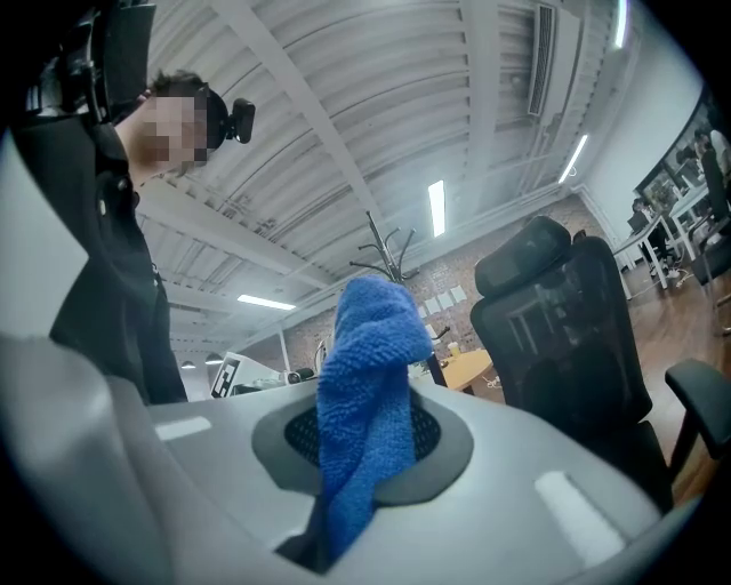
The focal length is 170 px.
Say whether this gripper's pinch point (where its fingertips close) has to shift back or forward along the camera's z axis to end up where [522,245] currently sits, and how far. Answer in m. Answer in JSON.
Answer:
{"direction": "forward", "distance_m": 0.351}

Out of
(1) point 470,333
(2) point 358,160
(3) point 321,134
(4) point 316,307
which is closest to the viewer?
(3) point 321,134

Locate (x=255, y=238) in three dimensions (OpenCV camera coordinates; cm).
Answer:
(-149.4, -69.4, 200.0)

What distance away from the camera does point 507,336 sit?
47.1 cm

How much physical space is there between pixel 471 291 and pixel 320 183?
10.135 feet

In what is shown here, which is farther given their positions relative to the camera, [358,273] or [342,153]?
[358,273]

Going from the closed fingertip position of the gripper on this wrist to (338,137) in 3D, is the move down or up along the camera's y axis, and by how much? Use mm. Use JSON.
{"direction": "up", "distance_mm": 1404}

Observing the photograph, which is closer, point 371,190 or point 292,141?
point 292,141

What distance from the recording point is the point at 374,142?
1.488m

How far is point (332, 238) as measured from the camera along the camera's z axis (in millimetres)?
2676

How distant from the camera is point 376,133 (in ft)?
4.579

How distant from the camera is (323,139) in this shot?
1197 mm

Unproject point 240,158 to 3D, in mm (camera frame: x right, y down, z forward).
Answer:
(-1202, -1248, 1161)

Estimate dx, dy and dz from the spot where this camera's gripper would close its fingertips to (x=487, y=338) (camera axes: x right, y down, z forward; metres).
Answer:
(0.430, 0.118, 0.424)

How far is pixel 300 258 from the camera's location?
2855 mm

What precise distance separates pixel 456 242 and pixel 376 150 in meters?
2.459

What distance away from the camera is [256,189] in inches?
59.69

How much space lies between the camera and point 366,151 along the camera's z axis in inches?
61.54

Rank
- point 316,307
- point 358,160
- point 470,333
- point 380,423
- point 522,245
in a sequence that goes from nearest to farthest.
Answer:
point 380,423 < point 522,245 < point 358,160 < point 470,333 < point 316,307

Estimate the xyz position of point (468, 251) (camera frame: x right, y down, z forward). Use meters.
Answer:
(2.057, -0.789, 3.189)

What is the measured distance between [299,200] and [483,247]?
3.406 metres

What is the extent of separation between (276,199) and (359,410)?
2.268 metres

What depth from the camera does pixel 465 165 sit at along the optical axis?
2.007 m

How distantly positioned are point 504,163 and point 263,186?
3.477 meters

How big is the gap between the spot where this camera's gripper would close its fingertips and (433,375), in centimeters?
72.2

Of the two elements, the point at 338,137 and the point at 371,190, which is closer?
the point at 338,137

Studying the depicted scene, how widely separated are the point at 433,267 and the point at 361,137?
2696 mm
